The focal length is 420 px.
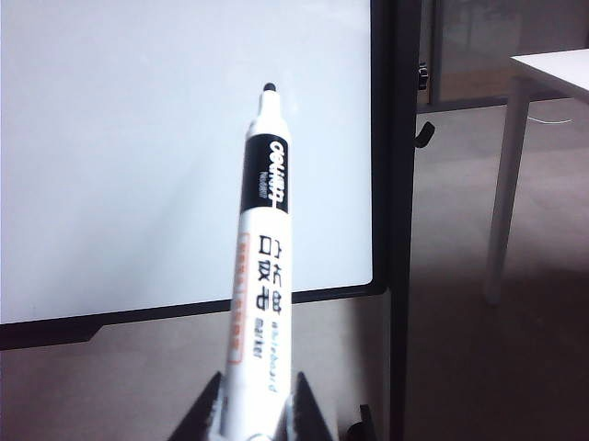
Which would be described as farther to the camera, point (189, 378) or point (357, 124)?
point (189, 378)

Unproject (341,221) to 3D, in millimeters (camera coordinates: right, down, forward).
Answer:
(44, 3, 432)

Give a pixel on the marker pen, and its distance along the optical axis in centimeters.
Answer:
(262, 239), 10.8 centimeters

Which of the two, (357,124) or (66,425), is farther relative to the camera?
(66,425)

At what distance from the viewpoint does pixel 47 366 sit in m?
1.380

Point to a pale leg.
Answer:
(505, 203)

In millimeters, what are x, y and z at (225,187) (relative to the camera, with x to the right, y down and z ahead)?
(-72, -30, 405)

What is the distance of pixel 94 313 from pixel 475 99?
10.604 feet

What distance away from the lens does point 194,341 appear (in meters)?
1.397

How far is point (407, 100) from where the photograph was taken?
1.186 ft

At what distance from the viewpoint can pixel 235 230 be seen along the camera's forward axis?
1.414ft

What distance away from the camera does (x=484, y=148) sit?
2531mm

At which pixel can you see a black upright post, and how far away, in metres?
(400, 184), 0.402 metres

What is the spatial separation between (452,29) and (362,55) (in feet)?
9.803

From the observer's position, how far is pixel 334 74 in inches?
14.20

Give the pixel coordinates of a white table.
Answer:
(552,69)

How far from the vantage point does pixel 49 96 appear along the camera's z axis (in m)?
0.355

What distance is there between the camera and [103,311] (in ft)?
1.531

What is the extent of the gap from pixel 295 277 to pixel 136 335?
1182 mm

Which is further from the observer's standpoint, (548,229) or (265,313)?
(548,229)

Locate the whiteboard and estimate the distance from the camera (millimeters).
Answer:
(139,156), 385 millimeters

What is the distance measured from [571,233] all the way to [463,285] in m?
0.567
